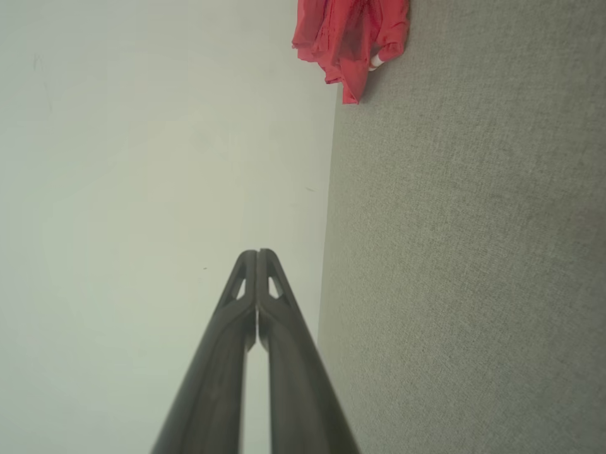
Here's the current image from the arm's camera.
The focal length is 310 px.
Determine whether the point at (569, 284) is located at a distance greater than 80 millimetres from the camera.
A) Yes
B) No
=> A) Yes
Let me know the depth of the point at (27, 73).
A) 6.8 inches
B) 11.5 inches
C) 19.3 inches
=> C) 19.3 inches
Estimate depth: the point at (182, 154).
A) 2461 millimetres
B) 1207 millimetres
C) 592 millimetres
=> C) 592 millimetres
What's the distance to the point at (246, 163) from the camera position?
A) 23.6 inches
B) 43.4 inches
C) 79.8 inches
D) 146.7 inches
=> A) 23.6 inches
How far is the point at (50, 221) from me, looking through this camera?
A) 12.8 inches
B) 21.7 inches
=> B) 21.7 inches
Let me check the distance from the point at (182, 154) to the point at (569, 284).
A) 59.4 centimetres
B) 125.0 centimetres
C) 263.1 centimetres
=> A) 59.4 centimetres
